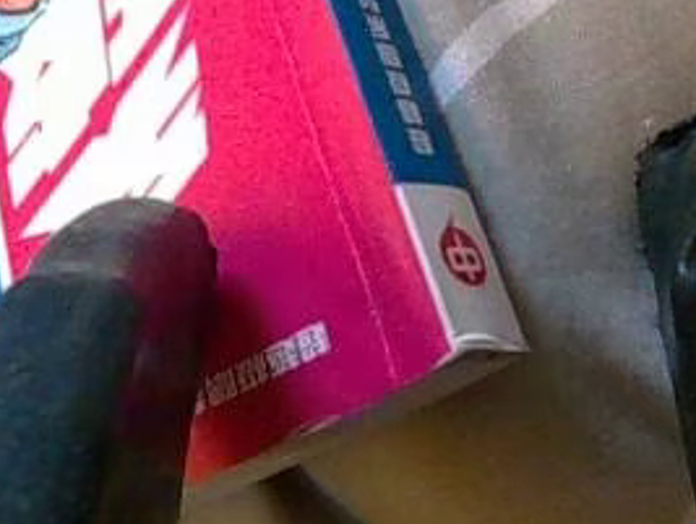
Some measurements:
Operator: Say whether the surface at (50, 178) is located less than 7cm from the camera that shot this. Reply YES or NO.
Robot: NO
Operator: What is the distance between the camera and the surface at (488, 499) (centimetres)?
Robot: 10.5cm
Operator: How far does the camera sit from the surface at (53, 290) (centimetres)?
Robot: 8.3cm
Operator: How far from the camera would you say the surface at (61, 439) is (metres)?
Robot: 0.063m
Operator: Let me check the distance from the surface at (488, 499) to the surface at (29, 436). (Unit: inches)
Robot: 2.2in
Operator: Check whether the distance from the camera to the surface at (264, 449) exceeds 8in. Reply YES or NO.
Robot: NO
